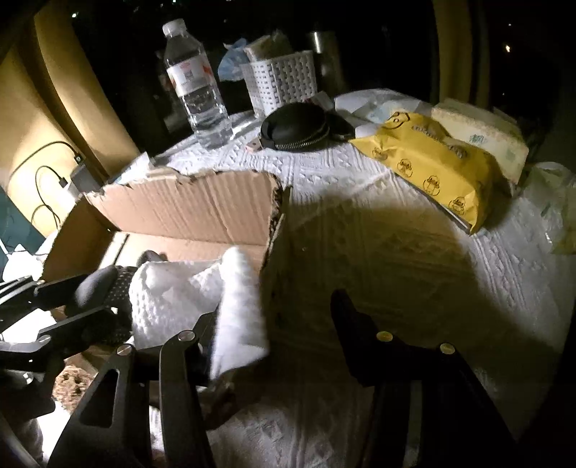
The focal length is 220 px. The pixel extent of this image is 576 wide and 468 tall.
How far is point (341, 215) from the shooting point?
0.183 meters

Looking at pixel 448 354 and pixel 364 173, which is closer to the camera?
pixel 448 354

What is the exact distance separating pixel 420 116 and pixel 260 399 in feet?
0.895

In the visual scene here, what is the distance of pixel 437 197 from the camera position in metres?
0.156

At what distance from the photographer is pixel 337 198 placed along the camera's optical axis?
0.197 meters

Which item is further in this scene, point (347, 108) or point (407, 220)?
point (347, 108)

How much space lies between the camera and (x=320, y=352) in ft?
0.391

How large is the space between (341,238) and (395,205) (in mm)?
62

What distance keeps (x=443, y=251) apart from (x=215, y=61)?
0.482 meters

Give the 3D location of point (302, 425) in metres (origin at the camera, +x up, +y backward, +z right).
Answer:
(-0.109, -0.092, 0.010)

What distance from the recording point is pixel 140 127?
1.076 feet

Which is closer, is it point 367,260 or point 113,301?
point 113,301

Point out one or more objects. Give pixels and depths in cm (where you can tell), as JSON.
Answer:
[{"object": "yellow wipes pack", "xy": [431, 161], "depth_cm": 14.4}, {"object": "tissue box", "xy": [478, 133]}, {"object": "black zip pouch", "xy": [299, 126], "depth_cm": 23.4}, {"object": "white quilted cloth", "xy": [359, 187], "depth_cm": 20.2}]

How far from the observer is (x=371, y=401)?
0.306ft

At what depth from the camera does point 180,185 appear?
145mm

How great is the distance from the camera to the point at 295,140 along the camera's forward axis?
0.779 feet

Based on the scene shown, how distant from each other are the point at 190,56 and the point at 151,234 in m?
0.240

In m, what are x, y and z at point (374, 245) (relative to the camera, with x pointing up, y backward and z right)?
(-0.008, -0.160, 0.068)
